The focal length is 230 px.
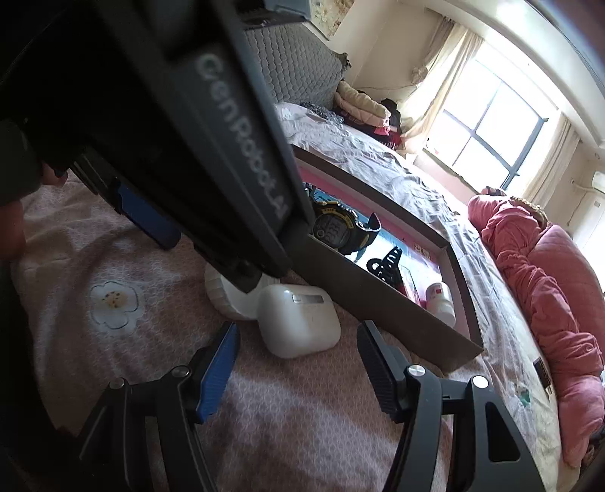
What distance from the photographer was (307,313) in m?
0.130

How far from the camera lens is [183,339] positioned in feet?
0.341

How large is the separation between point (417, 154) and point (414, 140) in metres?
0.196

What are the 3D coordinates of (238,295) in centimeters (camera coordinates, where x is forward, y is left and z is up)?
(12.5, 3.4, -1.7)

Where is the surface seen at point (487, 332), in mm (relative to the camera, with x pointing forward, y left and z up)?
(241, -268, -97)

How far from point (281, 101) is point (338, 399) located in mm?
1346

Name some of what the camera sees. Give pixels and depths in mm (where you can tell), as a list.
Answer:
- earbud case (299, 322): 123 mm
- cap (223, 295): 119 mm
- window (492, 124)

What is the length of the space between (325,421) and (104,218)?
197 mm

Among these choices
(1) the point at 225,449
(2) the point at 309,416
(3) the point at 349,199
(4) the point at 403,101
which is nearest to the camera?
(1) the point at 225,449

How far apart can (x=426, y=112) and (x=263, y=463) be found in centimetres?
292.9

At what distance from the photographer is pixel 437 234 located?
1.038ft

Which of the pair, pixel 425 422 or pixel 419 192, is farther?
pixel 419 192

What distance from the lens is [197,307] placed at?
0.395ft

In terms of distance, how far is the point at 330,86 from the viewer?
51.96 inches

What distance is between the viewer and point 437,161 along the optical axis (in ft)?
7.403

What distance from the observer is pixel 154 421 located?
2.73 inches

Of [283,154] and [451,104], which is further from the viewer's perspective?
[451,104]

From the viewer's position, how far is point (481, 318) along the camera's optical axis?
0.261 metres
